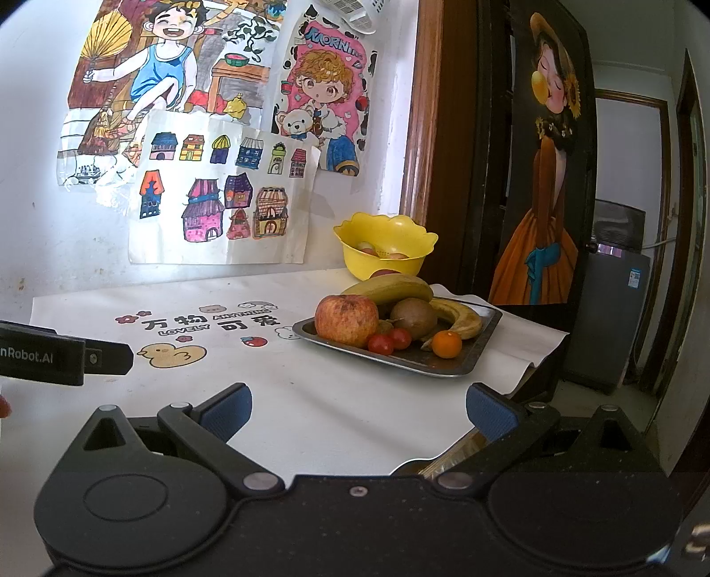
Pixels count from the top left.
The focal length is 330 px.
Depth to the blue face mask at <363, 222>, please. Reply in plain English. I can't spot any blue face mask.
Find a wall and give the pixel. <81, 240>
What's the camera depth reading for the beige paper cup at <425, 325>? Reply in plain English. No beige paper cup in view, so I can't say.
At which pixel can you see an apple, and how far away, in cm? <346, 320>, 33.4cm
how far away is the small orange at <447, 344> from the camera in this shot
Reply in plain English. It's about 34.3cm away.
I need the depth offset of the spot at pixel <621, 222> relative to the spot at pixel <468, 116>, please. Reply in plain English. 85.3cm, approximately.
